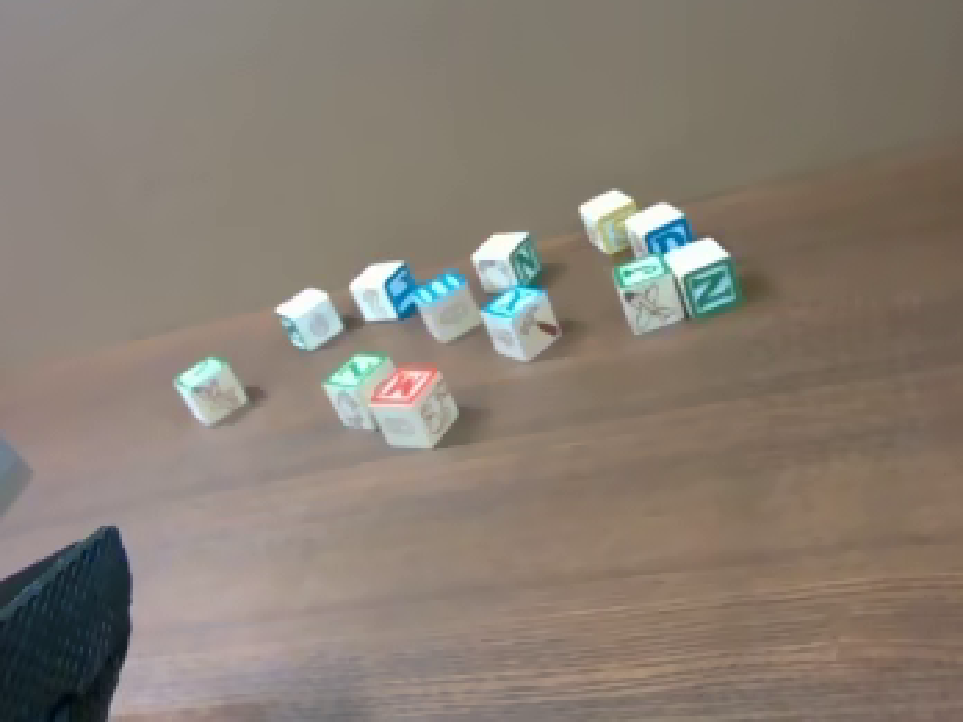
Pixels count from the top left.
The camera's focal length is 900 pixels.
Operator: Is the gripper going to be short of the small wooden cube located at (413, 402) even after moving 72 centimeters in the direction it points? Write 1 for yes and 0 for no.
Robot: 0
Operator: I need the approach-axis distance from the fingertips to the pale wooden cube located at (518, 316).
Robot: 36.8 centimeters.
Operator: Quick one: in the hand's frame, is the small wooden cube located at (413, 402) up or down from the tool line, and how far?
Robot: Down: 18.2 centimeters.
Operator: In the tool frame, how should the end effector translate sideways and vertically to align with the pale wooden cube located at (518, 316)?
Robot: Left: 2.6 centimeters and down: 16.4 centimeters.
